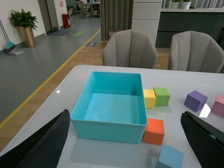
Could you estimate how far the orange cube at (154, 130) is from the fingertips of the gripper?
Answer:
Approximately 36.4cm
